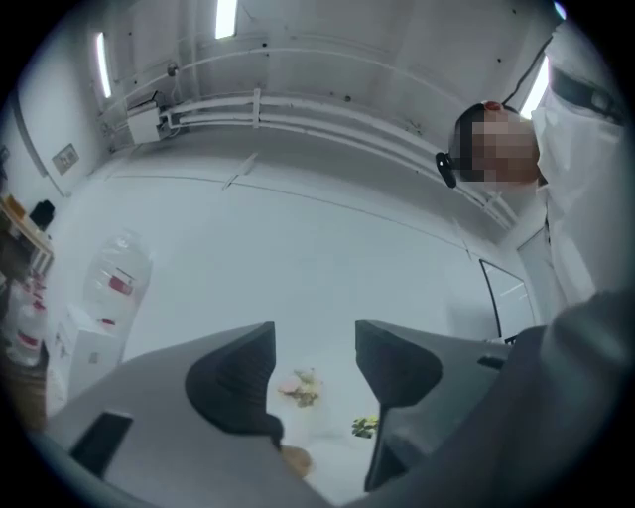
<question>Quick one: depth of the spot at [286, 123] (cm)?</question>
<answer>120.9 centimetres</answer>
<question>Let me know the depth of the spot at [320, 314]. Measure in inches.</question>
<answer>28.0 inches</answer>
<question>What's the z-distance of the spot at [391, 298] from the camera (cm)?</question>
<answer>83.0 centimetres</answer>
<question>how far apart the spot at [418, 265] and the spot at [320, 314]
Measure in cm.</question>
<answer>85.7 centimetres</answer>
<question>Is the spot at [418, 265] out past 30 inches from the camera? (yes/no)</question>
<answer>yes</answer>
